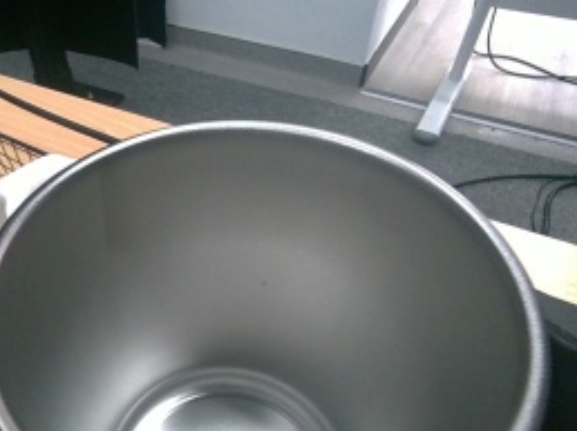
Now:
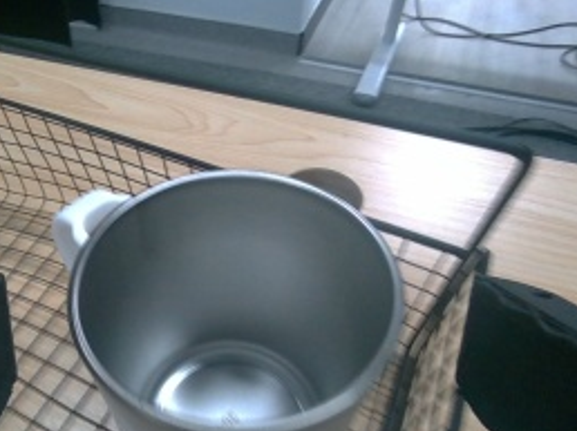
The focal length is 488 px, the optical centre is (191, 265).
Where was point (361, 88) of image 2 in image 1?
[423, 125]
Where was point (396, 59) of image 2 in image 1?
[462, 97]
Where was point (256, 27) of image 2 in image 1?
[319, 56]
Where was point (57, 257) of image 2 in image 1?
hidden
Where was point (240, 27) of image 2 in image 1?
[303, 55]
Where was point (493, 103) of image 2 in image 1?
[562, 150]
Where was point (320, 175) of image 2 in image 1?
hidden
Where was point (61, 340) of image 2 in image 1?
hidden
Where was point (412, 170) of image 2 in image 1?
hidden
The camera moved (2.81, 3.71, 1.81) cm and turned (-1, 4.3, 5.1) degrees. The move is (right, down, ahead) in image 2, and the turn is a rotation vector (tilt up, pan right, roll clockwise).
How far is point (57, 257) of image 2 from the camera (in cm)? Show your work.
Same point in image 1: hidden, so can't triangulate
Depth ≈ 26.9 cm
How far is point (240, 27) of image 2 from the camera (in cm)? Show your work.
Same point in image 1: (303, 55)
Lens distortion: small
Corrected for the turn = (303, 55) rotated by (1, -4.3, -5.1) degrees = (247, 40)
Parallax in y = 40 − 27 = 13 px
Pixels from centre = 40 − 265 = -225 px
Depth = (focal length × move down − pixels from centre × move ahead) / parallax = (488 × 3.71 − (-225) × 1.81) / 13 = (1810.48 − (-407.25)) / 13 = 2217.73 / 13 = 170.6 cm
